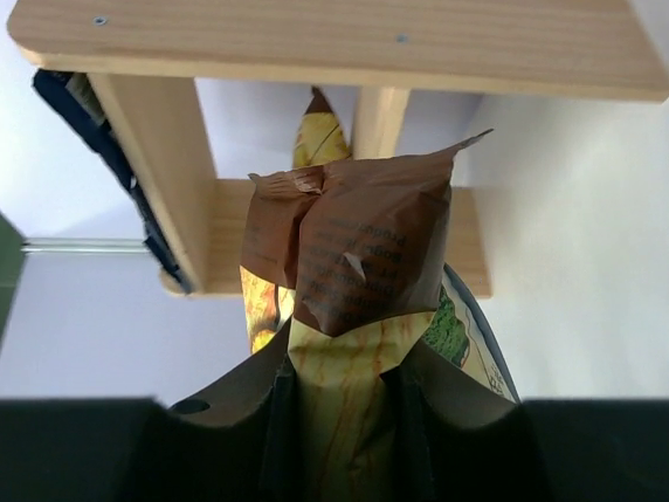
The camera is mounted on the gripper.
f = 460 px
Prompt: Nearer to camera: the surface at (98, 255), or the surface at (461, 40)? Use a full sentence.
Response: Between the surface at (98, 255) and the surface at (461, 40), the one that comes first in depth is the surface at (461, 40).

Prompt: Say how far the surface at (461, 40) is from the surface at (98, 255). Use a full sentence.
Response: distance from the surface at (461, 40) to the surface at (98, 255) is roughly 104.0 cm

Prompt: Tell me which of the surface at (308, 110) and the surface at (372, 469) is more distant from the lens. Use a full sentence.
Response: Of the surface at (308, 110) and the surface at (372, 469), the camera is farther from the surface at (308, 110).

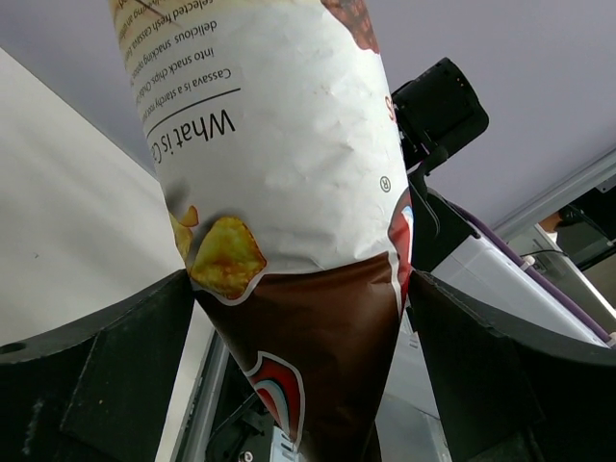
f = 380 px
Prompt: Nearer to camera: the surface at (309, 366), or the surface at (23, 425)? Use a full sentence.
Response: Between the surface at (309, 366) and the surface at (23, 425), the one that comes first in depth is the surface at (23, 425).

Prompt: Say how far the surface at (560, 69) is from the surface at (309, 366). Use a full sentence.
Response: distance from the surface at (560, 69) to the surface at (309, 366) is roughly 65.6 cm

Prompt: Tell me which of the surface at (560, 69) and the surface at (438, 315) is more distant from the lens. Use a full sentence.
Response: Of the surface at (560, 69) and the surface at (438, 315), the camera is farther from the surface at (560, 69).

